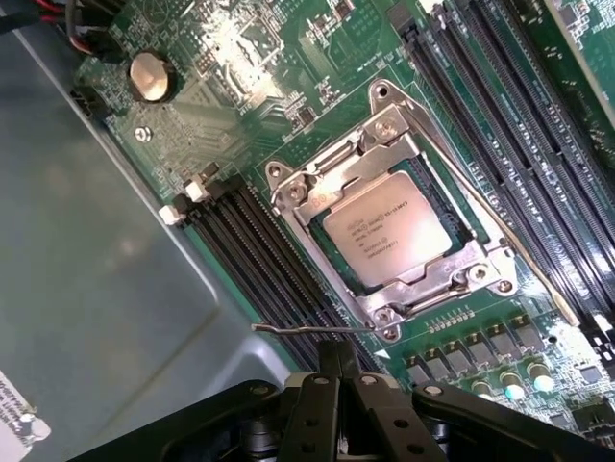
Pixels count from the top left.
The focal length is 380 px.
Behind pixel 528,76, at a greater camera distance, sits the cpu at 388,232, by 30 millimeters.
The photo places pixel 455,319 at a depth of 170 millimeters.
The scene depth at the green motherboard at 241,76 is 160 millimeters.
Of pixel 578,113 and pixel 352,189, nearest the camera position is pixel 578,113.
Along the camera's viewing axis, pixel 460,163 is 144 millimeters out.
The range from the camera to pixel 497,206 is 146 millimeters.
